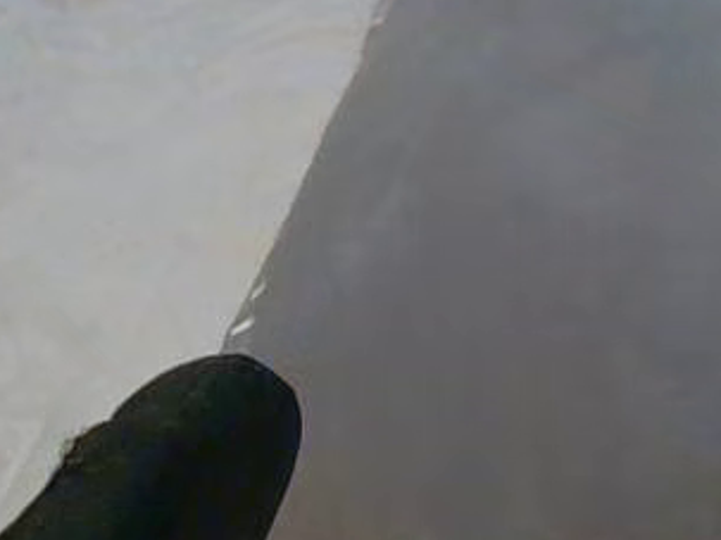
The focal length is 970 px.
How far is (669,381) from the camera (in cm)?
16.6

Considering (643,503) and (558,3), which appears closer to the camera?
(643,503)

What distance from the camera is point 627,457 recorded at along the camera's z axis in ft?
0.559

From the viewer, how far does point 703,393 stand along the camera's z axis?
16.2 cm

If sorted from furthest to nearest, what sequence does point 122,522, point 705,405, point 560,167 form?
point 560,167 > point 705,405 > point 122,522

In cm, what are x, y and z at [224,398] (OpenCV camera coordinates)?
(-1.2, 1.2, 9.0)

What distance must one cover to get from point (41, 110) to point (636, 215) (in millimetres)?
568

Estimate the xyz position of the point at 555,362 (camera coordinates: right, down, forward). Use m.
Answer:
(0.037, 0.018, 0.181)

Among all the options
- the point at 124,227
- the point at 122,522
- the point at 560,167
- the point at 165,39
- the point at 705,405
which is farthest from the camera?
the point at 165,39

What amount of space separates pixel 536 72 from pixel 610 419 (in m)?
0.081

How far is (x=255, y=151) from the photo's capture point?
1.741ft

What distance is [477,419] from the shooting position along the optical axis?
0.632 ft

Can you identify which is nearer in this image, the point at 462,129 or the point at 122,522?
the point at 122,522

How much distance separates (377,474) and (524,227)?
2.51 inches

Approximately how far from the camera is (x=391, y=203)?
22.5cm

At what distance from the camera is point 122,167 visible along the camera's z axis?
0.582 metres

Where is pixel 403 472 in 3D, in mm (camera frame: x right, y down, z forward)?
(9, 44, 207)

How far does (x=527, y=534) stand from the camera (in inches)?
7.38

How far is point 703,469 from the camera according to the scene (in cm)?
16.2

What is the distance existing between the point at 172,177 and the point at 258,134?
0.052 meters

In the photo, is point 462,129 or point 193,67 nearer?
point 462,129

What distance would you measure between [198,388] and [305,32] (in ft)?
1.715

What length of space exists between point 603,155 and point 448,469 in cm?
7.1
